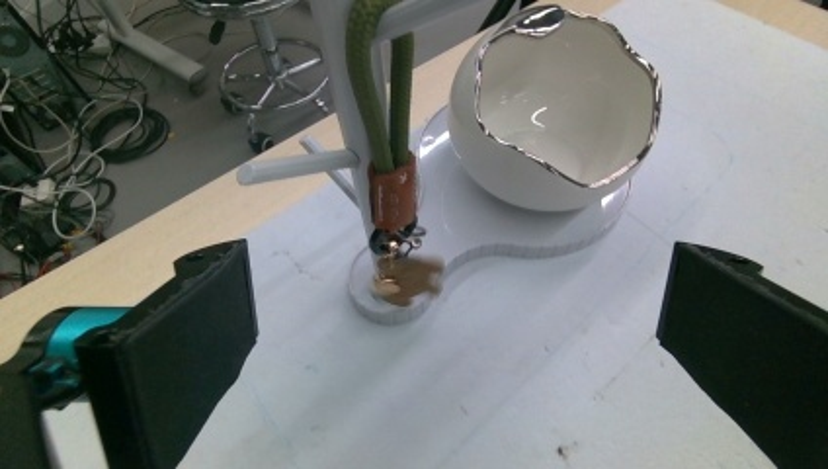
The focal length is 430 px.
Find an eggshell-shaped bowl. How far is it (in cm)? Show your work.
Location: (555, 102)
Opposite edges: (479, 184), (624, 39)
Apparent size = sqrt((624 - 479)^2 + (184 - 39)^2) = 205 px
Actual size: about 13.9 cm
Distance from the camera = focal length * actual size / apparent size = 430 * 13.9 / 205 = 29.2 cm
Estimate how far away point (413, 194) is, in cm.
18.0
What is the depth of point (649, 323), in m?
0.275
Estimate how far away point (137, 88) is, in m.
1.363
